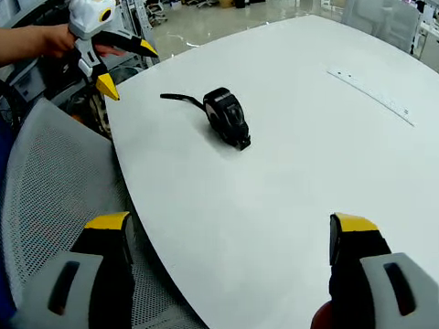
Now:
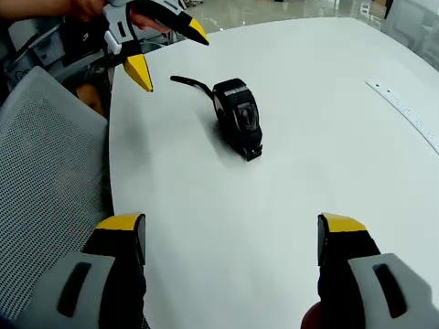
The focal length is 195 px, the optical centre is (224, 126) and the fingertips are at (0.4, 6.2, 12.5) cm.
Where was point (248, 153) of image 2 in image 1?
[240, 144]
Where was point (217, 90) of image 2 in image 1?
[207, 98]
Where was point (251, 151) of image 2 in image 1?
[242, 142]
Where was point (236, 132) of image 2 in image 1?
[228, 128]
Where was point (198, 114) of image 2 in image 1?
[191, 121]
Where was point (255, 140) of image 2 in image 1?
[243, 132]
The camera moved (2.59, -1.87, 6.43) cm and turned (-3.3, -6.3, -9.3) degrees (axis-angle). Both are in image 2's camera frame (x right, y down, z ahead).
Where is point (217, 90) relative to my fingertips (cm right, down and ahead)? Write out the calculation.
Same point in image 1: (207, 98)
Lens distortion: small
Without the rotation = (207, 98) rotated by (3.3, 6.3, 9.3) degrees = (234, 86)
Shift in x = 234 - 217 = 17 px
Pixels from centre = 234 - 224 = 10 px
Depth = (focal length * move right - pixels from centre * move ahead) / shift = (195 * 2.59 - 10 * 6.43) / 17 = (505.05 - 64.3) / 17 = 440.75 / 17 = 25.9 cm
Right of the camera = (x - centre x) * depth / focal length = (217 - 224) * 25.9 / 195 = -0.9 cm
Down from the camera = (y - centre y) * depth / focal length = (90 - 126) * 25.9 / 195 = -4.8 cm
From the fingertips = (right, down, depth) - fingertips = (-0.9, -4.8, 25.9) - (0.4, 6.2, 12.5) = (-1.3, -11.0, 13.4) cm
If I closed now, would that point be between the fingertips? no
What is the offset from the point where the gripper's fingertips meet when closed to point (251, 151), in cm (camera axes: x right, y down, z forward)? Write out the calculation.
Same point in image 1: (242, 142)
Lens distortion: small
Without the rotation = (242, 142) rotated by (3.3, 6.3, 9.3) degrees = (262, 135)
Shift in y = 135 - 151 = -16 px
Pixels from centre = 135 - 126 = 9 px
Depth = (focal length * move down - pixels from centre * move ahead) / shift = (195 * (-1.87) - 9 * 6.43) / (-16) = (-364.65 - 57.87) / (-16) = -422.52 / (-16) = 26.4 cm
Right of the camera = (x - centre x) * depth / focal length = (251 - 224) * 26.4 / 195 = 3.7 cm
Down from the camera = (y - centre y) * depth / focal length = (151 - 126) * 26.4 / 195 = 3.4 cm
From the fingertips = (right, down, depth) - fingertips = (3.7, 3.4, 26.4) - (0.4, 6.2, 12.5) = (3.3, -2.8, 13.9) cm
If I closed now, would that point be between the fingertips? no
